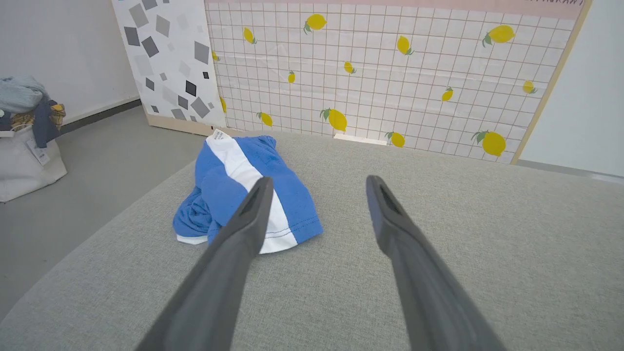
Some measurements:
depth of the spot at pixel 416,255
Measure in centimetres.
Somewhere near 7.0cm.
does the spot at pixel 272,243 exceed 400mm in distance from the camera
No.
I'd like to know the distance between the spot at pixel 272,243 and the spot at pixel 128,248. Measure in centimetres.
Somewhere around 17.6cm.
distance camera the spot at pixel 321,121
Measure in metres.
The camera is 1.032m from the spot at pixel 321,121.
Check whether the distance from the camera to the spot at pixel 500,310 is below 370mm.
Yes.
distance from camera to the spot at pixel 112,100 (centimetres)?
Approximately 154.9cm.
